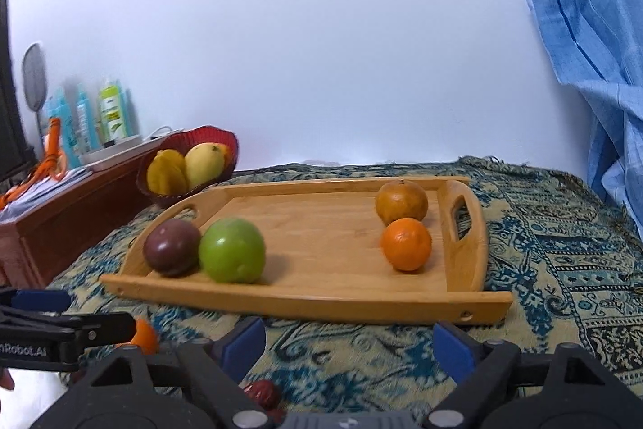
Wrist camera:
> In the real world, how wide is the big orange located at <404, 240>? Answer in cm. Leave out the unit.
4.0
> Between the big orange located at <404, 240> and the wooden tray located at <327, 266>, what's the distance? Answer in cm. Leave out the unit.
7.7
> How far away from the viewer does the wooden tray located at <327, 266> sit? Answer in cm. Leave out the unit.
30.0
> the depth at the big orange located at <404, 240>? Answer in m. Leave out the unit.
0.264
